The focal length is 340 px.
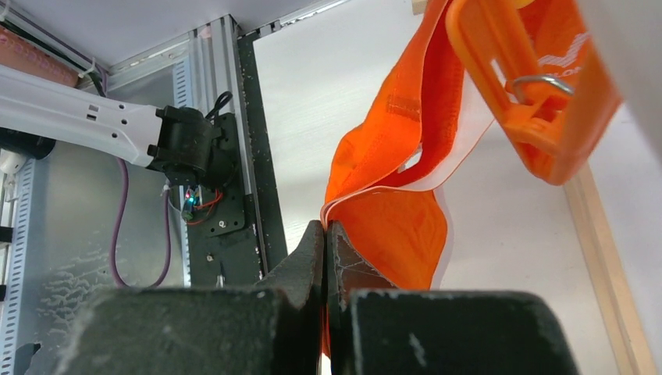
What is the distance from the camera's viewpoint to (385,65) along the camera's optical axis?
1.657 ft

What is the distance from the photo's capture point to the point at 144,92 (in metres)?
0.641

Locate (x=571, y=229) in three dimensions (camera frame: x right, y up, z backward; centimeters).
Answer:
(27.4, -4.6, -37.9)

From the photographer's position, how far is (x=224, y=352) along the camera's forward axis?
31 mm

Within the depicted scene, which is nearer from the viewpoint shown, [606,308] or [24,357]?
[606,308]

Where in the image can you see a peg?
(515, 94)

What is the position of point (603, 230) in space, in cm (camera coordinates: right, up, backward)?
(27.5, -4.2, -33.6)

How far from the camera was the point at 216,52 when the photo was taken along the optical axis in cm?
61.3

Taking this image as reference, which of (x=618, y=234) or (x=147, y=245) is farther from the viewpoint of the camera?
(x=147, y=245)

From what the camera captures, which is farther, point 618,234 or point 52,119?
point 618,234

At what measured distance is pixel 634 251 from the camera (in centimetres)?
35.7

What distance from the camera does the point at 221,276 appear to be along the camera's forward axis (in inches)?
19.04

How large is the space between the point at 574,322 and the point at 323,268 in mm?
387

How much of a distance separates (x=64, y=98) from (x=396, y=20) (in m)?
0.448

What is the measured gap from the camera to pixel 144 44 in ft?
2.154

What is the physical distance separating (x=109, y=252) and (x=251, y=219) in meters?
0.269

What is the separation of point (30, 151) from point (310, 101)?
1.849 feet

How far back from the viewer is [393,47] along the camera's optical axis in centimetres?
50.9

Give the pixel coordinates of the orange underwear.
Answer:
(398, 234)
